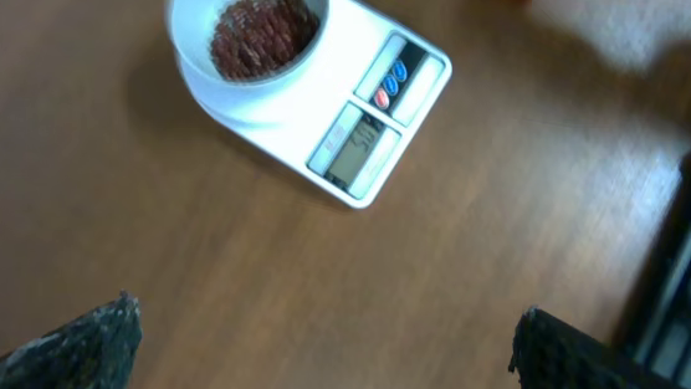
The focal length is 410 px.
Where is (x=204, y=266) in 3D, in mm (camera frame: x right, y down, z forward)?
(-124, 63, 353)

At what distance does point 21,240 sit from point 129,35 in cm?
22.2

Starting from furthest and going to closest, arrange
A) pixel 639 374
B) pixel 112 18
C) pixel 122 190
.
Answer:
pixel 112 18 → pixel 122 190 → pixel 639 374

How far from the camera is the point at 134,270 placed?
35.6cm

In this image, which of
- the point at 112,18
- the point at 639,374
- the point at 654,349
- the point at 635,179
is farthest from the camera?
the point at 112,18

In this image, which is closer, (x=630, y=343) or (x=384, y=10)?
(x=630, y=343)

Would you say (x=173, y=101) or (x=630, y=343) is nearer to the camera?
(x=630, y=343)

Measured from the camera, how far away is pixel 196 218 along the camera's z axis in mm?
359

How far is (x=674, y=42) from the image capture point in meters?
0.35

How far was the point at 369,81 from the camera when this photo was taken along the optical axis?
0.34m

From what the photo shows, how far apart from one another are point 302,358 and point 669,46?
1.363 feet

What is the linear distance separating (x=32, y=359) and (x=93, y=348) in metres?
0.01

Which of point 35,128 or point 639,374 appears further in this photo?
point 35,128

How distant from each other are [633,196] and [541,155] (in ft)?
0.26

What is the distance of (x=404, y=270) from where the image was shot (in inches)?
13.47

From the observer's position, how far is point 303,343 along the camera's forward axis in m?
0.34

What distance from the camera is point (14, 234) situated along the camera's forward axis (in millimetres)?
368

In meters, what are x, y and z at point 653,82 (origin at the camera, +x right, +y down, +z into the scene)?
(0.266, -0.097, 0.351)

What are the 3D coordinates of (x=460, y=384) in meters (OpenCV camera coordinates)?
(0.092, 0.152, 0.328)

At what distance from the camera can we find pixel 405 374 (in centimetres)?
33.1

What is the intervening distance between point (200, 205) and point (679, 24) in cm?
45.3

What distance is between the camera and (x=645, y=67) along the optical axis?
1.159 ft

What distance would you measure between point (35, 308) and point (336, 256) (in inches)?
10.97
